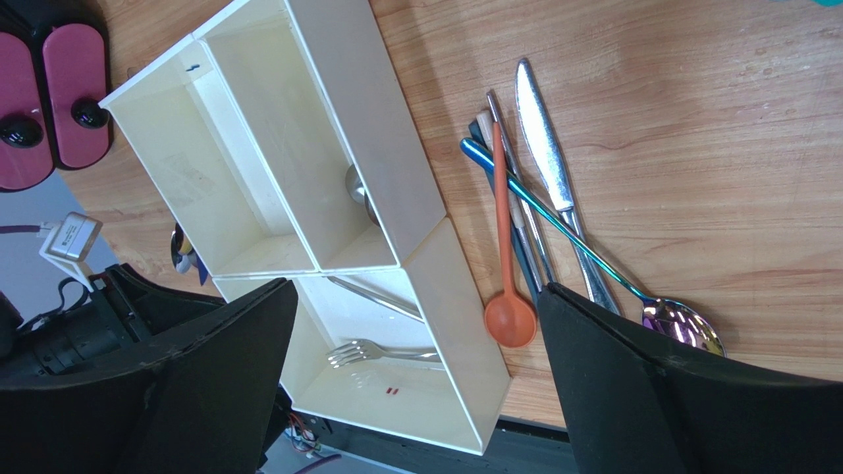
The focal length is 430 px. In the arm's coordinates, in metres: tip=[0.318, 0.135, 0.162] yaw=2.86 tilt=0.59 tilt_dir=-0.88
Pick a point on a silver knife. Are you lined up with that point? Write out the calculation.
Silver knife: pixel (537, 127)
Spot straight below the gripper: (532, 150)
Gap right in the image ~ 0.001 m
Gap up in the image ~ 0.014 m
Image right, in the arm's axes = (cos(yaw), sin(yaw)) = (cos(2.86), sin(2.86)) = (-0.961, 0.278)
Image up, in the arm's axes = (-sin(yaw), cos(yaw)) = (-0.278, -0.961)
Move = gap right * image right + gap up * image up = 0.001 * (-0.961, 0.278) + 0.014 * (-0.278, -0.961) = (-0.005, -0.013) m
Target = tip + move = (0.318, 0.135) + (-0.005, -0.013) = (0.313, 0.122) m
Distance to move = sqrt((-0.005)**2 + (-0.013)**2) = 0.014 m
Lined up (within 0.02 m)? 0.014 < 0.02, so yes
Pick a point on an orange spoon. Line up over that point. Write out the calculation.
Orange spoon: pixel (510, 315)
Spot straight below the gripper: (532, 150)
Gap right in the image ~ 0.002 m
Gap up in the image ~ -0.130 m
Image right, in the arm's axes = (cos(yaw), sin(yaw)) = (cos(2.86), sin(2.86)) = (-0.961, 0.278)
Image up, in the arm's axes = (-sin(yaw), cos(yaw)) = (-0.278, -0.961)
Move = gap right * image right + gap up * image up = 0.002 * (-0.961, 0.278) + (-0.130) * (-0.278, -0.961) = (0.034, 0.125) m
Target = tip + move = (0.318, 0.135) + (0.034, 0.125) = (0.352, 0.260) m
Distance to move = sqrt(0.034**2 + 0.125**2) = 0.130 m
Lined up before moving (within 0.02 m)? 0.130 >= 0.02, so no
